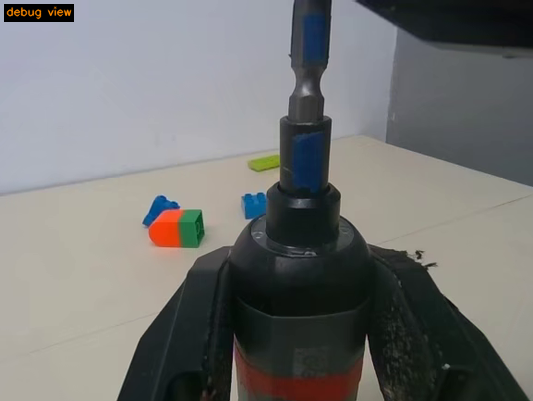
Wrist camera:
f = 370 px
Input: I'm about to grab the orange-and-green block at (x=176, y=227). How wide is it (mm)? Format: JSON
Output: {"result_mm": 56}
